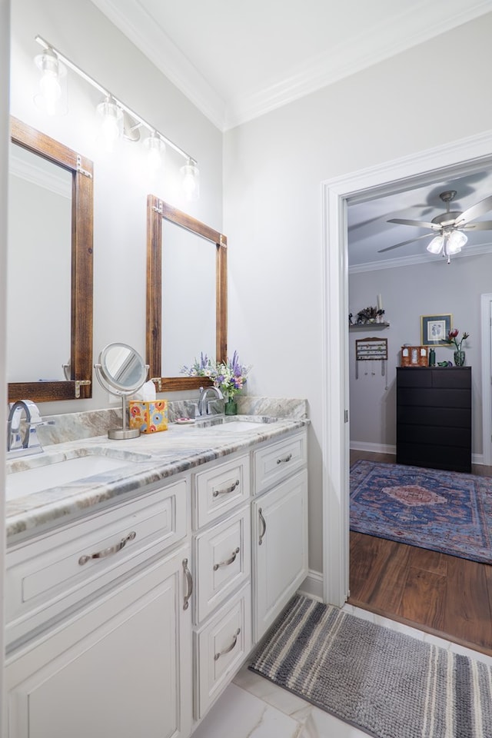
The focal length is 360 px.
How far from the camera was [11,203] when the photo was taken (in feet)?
4.05

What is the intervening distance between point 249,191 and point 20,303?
4.80 ft

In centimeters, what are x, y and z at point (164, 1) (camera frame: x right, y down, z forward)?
(-35, -158, 155)

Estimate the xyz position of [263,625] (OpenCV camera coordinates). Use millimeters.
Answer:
(69, 1021, 1442)

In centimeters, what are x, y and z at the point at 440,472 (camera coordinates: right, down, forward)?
(214, 114, 400)

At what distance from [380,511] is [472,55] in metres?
2.84

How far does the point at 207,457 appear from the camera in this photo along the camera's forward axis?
112 cm

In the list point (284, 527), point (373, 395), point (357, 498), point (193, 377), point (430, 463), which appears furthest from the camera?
point (373, 395)

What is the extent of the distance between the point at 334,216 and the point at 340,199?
0.09m

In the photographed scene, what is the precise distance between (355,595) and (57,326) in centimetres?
193

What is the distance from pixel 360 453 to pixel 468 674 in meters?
3.48

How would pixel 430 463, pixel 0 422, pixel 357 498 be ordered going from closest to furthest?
pixel 0 422 < pixel 357 498 < pixel 430 463

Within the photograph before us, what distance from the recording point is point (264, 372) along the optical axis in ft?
6.85

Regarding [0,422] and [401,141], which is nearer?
[0,422]

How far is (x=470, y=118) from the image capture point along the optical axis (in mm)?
1549

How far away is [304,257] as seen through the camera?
1940 mm

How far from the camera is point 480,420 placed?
14.3 ft

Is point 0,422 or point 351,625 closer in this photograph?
point 0,422

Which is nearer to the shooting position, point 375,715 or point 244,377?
point 375,715

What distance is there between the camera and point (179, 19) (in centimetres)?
163

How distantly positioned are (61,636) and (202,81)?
2460 millimetres

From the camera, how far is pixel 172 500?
1018 millimetres

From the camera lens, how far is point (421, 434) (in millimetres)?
4227
